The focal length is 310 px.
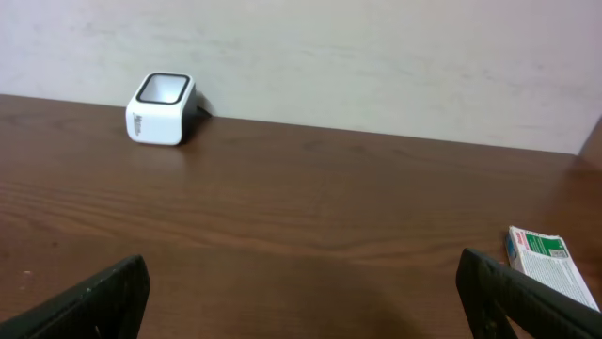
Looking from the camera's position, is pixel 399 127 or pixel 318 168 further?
pixel 399 127

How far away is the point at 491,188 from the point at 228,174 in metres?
0.410

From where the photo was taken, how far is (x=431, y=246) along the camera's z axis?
35.7 cm

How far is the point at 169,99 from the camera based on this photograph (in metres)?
0.494

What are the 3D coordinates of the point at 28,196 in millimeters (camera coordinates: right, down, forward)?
(-328, 34, 368)

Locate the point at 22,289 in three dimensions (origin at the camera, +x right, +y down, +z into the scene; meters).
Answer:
(-0.241, 0.106, 0.264)

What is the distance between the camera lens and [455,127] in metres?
0.619

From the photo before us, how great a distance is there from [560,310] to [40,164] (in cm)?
55.8

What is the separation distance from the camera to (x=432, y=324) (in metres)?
0.269

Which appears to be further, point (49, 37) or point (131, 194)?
point (49, 37)

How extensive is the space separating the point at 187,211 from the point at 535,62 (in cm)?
64.3

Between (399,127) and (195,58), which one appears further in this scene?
(399,127)

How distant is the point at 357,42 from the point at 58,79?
0.590m

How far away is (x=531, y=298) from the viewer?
0.216 feet

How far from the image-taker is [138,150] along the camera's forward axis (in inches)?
19.10

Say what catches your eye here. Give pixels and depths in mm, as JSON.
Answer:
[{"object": "scanner", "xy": [161, 109], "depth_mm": 474}, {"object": "white-and-green box", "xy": [545, 261], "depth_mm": 329}]

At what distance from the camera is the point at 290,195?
1.372ft

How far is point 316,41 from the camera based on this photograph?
55.0 centimetres
